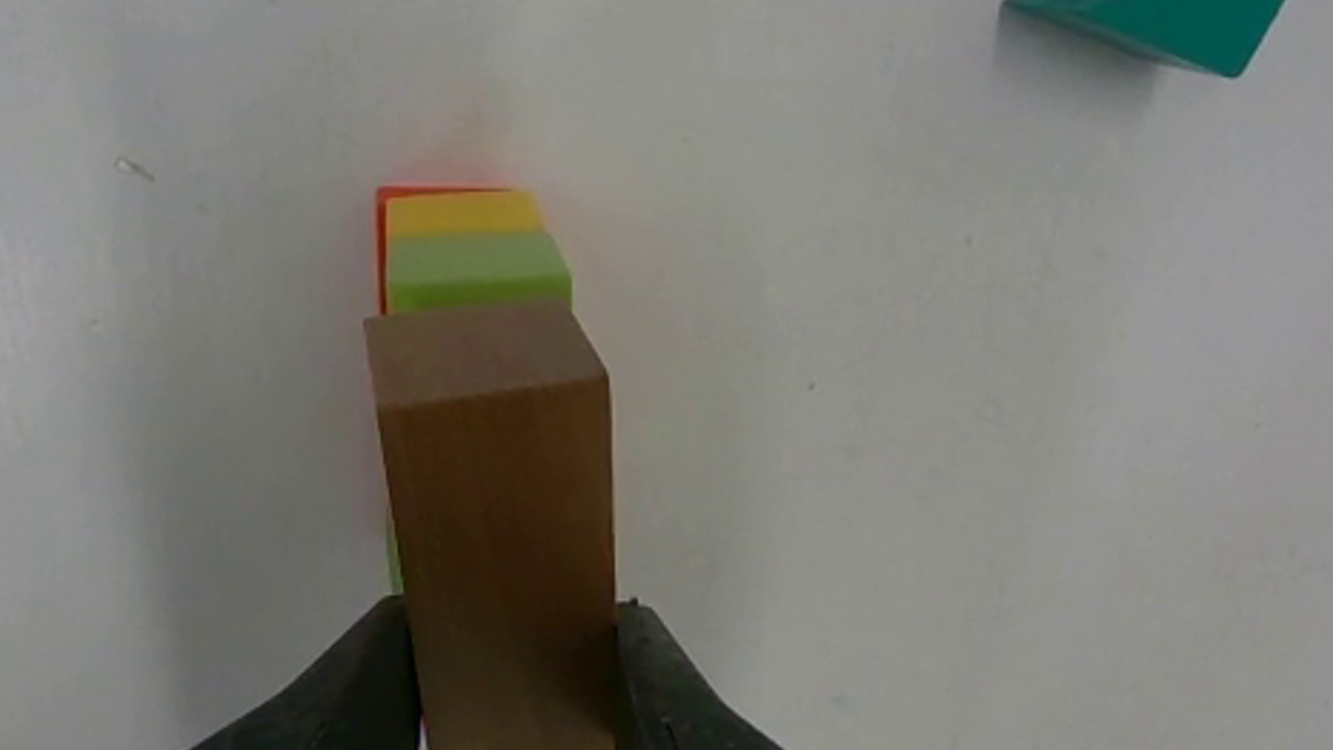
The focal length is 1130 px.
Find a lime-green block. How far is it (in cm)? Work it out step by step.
Position in the image: (473, 267)
Edges: (387, 275), (564, 264)
Size in the image = √((564 - 387)² + (275 - 264)²) = 177 px
Actual size ≈ 2.4 cm
Distance = focal length × actual size / size in the image = 1130 × 2.4 / 177 = 15.3 cm
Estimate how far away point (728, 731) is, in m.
0.097
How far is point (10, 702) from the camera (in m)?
0.241
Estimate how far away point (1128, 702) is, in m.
0.287
